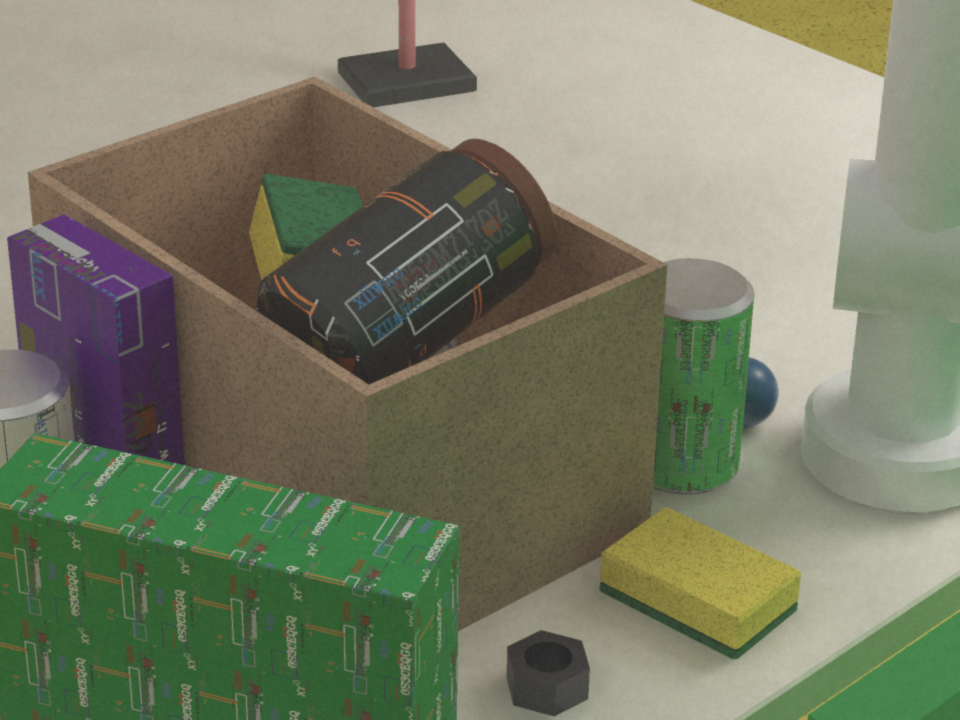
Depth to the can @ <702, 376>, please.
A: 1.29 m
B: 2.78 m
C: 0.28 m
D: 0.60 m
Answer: A
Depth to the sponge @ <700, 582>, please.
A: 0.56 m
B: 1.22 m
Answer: B
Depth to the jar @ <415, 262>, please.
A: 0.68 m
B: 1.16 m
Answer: B
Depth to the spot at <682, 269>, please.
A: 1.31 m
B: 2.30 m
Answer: A
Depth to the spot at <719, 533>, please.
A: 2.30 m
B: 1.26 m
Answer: B
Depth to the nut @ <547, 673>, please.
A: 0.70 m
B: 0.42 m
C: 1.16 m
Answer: C
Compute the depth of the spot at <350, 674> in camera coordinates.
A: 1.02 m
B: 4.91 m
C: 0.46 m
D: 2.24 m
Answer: A
